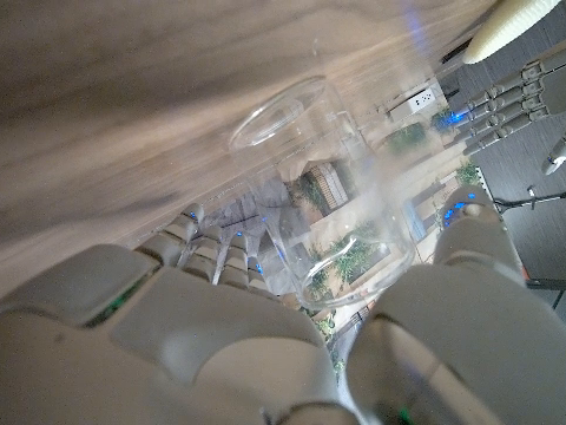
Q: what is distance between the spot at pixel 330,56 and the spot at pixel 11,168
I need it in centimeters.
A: 11.6
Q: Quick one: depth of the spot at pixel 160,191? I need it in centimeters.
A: 16.2
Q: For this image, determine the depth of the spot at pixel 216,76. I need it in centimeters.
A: 7.6
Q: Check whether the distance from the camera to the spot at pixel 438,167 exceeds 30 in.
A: Yes.
